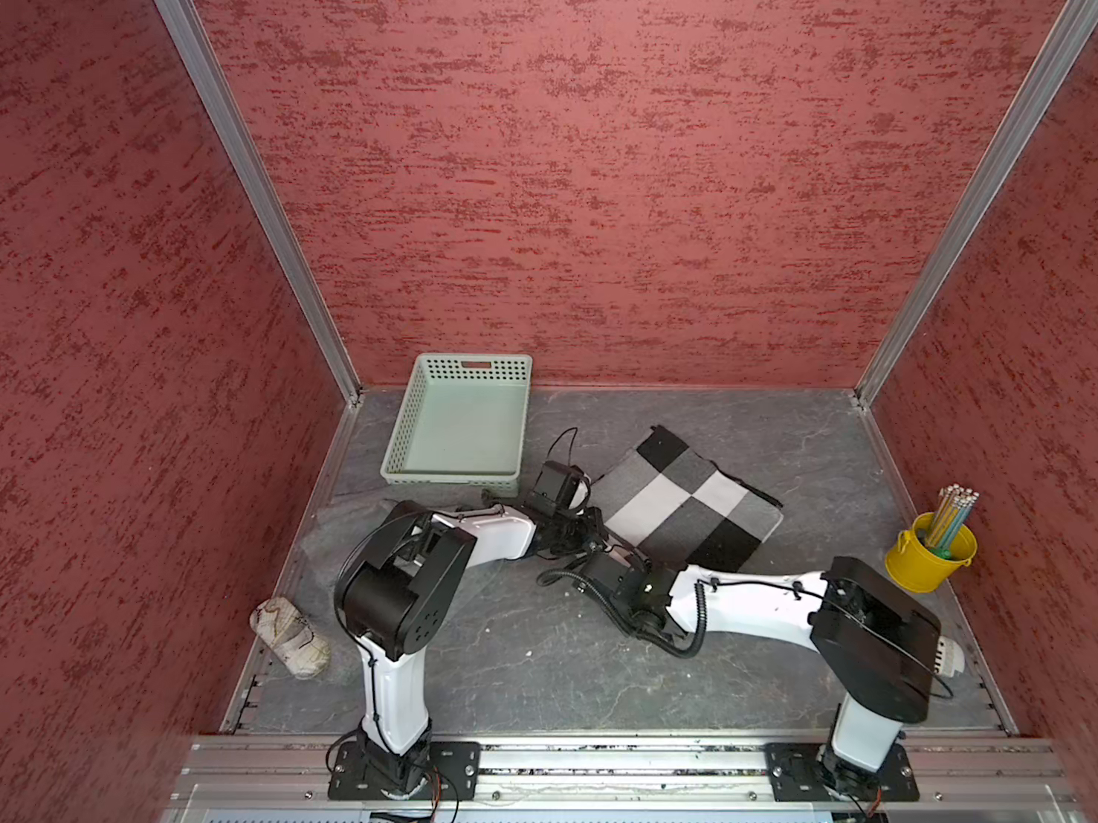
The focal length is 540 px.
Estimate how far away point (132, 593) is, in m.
0.667
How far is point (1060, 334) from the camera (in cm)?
76.8
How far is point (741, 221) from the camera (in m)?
0.944
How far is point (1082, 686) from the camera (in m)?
0.731
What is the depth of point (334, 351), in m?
1.162
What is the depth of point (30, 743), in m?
0.546
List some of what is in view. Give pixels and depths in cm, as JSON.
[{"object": "colored pencils bundle", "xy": [954, 504], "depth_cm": 84.8}, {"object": "pale green plastic basket", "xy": [460, 419], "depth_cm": 119.6}, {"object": "crumpled beige rag", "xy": [294, 640], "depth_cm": 83.8}, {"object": "aluminium base rail", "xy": [210, 772], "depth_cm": 76.8}]
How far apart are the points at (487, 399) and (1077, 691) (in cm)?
110.8
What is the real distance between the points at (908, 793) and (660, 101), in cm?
104.6
